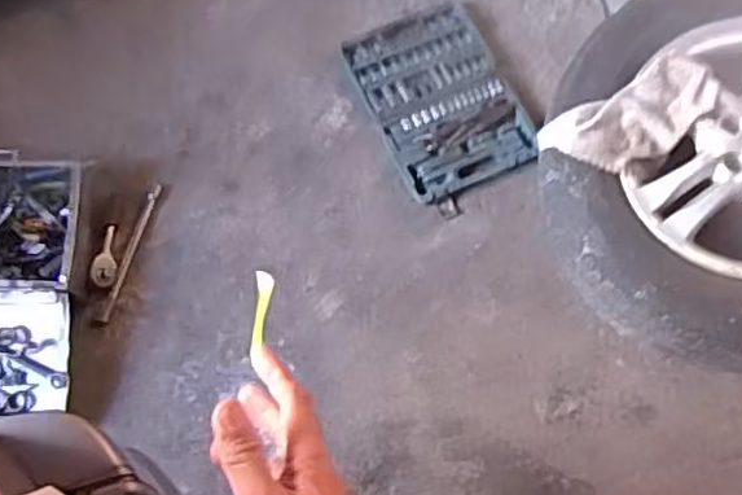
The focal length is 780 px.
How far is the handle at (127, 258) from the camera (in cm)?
143.9
